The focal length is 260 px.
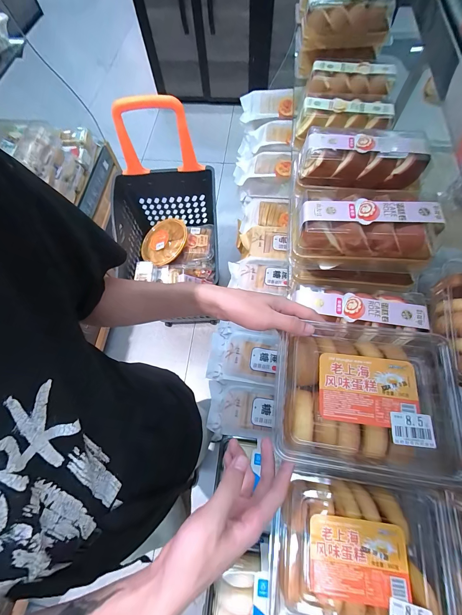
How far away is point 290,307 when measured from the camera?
1.022 ft

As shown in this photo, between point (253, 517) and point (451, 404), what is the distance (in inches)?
11.88

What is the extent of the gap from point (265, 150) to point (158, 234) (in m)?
0.537

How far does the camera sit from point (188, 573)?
0.671ft

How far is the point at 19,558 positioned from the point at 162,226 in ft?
3.520

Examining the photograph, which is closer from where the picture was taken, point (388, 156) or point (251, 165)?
point (388, 156)

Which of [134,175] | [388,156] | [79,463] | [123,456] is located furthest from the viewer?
[134,175]

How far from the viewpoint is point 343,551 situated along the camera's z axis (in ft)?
0.925

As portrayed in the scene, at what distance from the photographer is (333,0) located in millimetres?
583

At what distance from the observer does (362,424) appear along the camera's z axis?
0.267 meters

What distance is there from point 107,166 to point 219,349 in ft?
3.369

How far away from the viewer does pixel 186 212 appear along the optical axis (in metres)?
1.123

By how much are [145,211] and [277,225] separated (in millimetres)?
644

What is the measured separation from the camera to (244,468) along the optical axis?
24.0 centimetres

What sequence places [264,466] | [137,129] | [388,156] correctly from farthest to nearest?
1. [137,129]
2. [388,156]
3. [264,466]

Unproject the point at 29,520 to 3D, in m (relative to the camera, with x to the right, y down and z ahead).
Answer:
(-0.153, 0.162, 0.199)

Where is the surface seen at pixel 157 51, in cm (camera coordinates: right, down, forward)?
(-49.6, -172.8, 176.6)

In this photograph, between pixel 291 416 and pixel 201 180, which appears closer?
pixel 291 416

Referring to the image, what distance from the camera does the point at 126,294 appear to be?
0.352 metres

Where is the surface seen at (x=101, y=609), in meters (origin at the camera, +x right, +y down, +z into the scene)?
(-0.105, 0.246, 0.213)

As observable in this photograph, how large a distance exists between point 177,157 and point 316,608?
1.973 meters

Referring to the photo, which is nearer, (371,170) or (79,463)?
(79,463)

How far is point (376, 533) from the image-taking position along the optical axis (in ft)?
0.933
